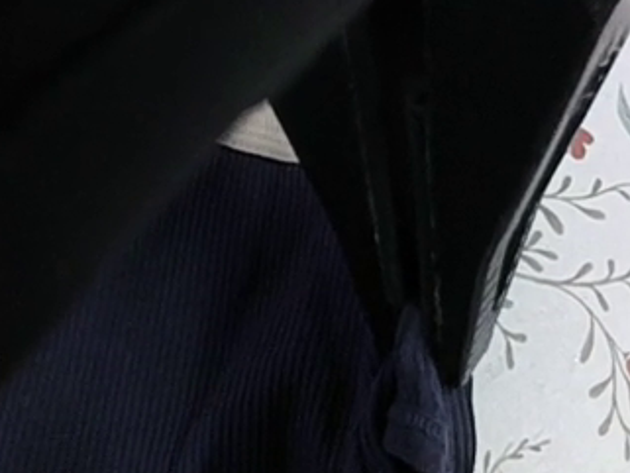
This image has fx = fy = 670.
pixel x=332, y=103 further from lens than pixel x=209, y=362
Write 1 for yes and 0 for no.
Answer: 0
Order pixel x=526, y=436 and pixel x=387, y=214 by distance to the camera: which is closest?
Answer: pixel x=387, y=214
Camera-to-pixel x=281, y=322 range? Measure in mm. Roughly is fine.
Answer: about 161mm
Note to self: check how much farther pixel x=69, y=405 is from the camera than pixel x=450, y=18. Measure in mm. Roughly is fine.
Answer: about 81mm
